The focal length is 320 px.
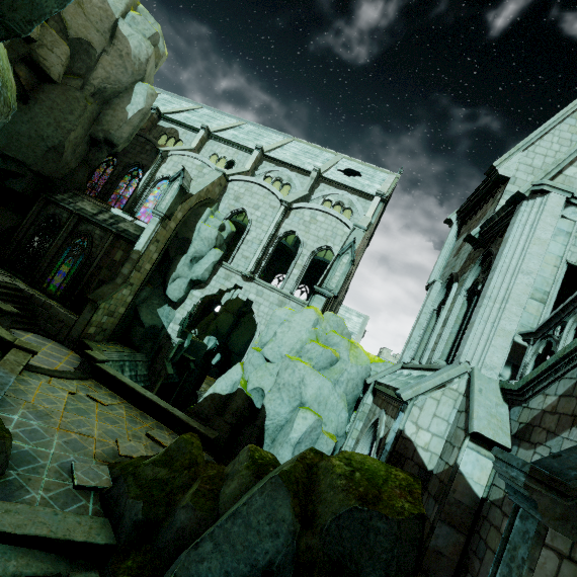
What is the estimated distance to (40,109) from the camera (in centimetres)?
2034

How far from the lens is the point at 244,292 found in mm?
23575

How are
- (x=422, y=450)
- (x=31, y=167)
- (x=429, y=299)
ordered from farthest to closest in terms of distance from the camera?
1. (x=31, y=167)
2. (x=429, y=299)
3. (x=422, y=450)

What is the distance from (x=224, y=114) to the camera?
3685 centimetres

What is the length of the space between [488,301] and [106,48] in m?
28.6

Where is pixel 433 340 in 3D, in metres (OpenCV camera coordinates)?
(5.51, 1.97, 12.59)

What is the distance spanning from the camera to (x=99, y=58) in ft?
71.9

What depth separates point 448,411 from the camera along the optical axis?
26.5ft

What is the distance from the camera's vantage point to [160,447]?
42.8 ft

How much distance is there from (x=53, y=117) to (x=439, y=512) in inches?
1106

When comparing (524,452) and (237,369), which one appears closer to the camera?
(524,452)

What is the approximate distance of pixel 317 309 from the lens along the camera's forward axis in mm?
17674

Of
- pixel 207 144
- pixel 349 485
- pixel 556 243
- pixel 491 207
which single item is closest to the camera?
pixel 349 485

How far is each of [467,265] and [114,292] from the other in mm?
18819

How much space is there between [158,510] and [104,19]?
30.2 meters

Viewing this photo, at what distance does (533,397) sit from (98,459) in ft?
39.0

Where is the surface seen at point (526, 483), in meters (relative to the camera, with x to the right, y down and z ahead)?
(2.27, 1.86, 3.23)

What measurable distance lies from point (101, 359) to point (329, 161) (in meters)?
26.2

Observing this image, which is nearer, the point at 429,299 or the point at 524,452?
the point at 524,452

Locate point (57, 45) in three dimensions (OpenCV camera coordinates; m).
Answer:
(-14.64, -15.40, 19.59)

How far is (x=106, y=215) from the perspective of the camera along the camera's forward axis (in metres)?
22.6

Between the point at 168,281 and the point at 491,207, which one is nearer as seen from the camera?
the point at 491,207

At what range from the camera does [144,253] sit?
66.9ft
